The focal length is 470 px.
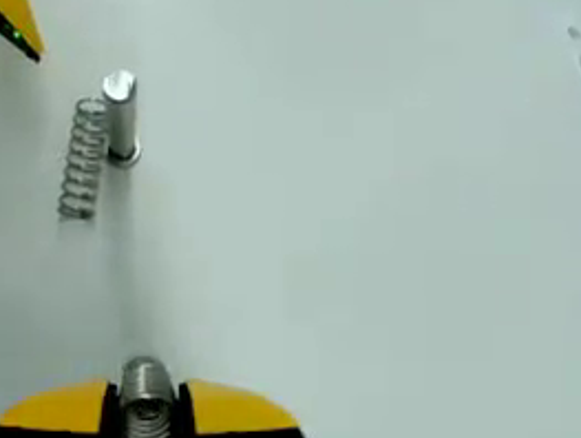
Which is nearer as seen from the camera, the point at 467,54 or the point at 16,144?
the point at 16,144

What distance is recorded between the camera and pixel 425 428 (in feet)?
0.69

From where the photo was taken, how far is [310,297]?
20.6 centimetres

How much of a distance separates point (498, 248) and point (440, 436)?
0.10 meters

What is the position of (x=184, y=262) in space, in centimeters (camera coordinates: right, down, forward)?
(-4.4, 1.8, 19.2)

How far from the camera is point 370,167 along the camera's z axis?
0.764 feet

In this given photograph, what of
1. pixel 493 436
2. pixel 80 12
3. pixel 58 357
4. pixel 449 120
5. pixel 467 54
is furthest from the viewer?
pixel 467 54

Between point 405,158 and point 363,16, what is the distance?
9.0cm

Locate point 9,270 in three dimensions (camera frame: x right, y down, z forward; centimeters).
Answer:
(-11.3, 2.4, 16.6)

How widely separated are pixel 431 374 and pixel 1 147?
0.23 metres

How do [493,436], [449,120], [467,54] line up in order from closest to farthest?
[493,436] < [449,120] < [467,54]

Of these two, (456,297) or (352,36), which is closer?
(456,297)

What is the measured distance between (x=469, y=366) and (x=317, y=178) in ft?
0.42

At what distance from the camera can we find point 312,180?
0.22m

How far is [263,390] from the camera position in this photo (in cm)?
19.0

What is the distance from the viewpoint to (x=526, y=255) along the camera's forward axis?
0.844 ft

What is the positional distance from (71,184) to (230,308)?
0.281 ft

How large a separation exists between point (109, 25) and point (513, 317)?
0.27 meters

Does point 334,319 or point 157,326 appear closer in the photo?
point 157,326

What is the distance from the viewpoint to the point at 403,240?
9.03 inches

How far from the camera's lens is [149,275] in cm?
18.5

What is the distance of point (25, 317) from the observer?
164 mm

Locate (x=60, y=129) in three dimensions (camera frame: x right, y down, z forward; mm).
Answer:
(-102, -40, 187)
